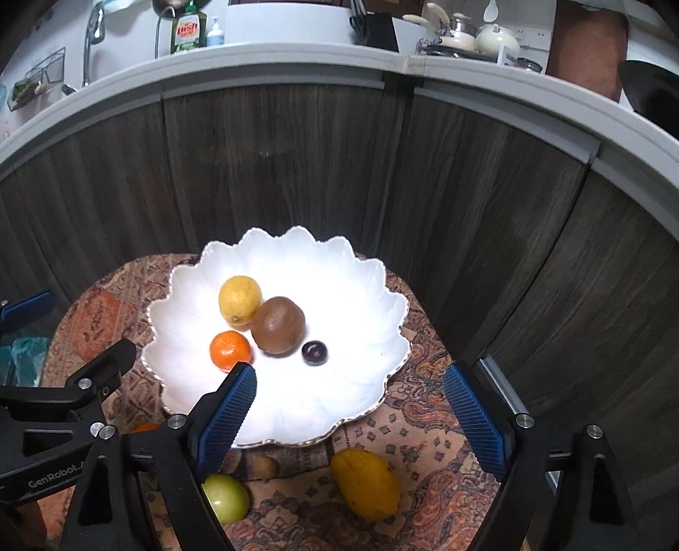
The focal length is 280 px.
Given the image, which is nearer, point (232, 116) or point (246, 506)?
point (246, 506)

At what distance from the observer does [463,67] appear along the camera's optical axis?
273mm

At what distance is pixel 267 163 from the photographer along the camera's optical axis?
1.533 ft

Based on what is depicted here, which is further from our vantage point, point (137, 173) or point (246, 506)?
point (137, 173)

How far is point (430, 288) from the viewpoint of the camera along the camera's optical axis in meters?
0.493

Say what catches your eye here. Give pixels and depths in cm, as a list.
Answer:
- white scalloped bowl (346, 267): 35.5 cm
- small brown fruit (264, 467): 19.3 cm
- green apple (226, 497): 15.2 cm
- yellow-orange fruit (365, 483): 17.6 cm
- dark plum (314, 353): 27.9 cm
- lemon (240, 299): 29.4 cm

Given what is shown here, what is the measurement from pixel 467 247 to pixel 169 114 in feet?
1.749

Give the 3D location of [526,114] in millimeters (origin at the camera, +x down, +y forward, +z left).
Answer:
(-193, 224, -215)

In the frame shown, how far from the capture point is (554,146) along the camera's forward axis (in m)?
0.205

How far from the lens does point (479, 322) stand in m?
0.378

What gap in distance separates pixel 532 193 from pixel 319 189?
0.400 metres

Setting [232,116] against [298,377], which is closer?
[298,377]

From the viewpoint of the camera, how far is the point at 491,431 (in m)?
0.064

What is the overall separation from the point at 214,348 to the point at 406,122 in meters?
0.504

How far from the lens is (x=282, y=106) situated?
1.327ft

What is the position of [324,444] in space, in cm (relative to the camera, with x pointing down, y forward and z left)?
(16.2, 22.9, 1.6)

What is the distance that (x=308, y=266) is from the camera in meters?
0.370

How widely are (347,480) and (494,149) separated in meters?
0.405
